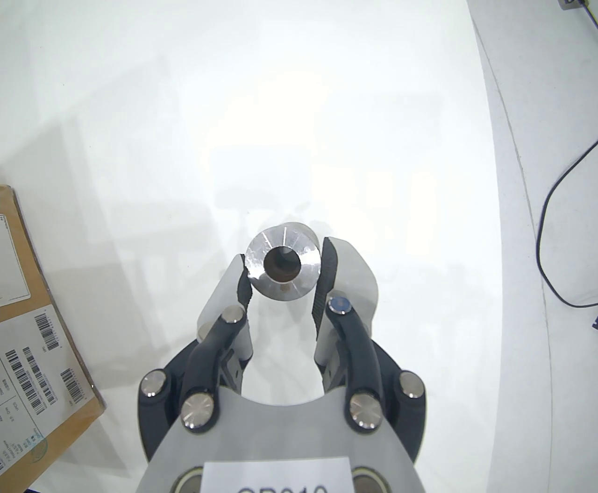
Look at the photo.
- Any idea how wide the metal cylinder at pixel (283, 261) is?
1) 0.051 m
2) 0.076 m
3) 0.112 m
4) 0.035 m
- 4
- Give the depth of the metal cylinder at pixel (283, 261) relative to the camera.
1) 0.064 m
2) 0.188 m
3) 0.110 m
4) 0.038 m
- 3
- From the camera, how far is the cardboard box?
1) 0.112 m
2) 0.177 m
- 2
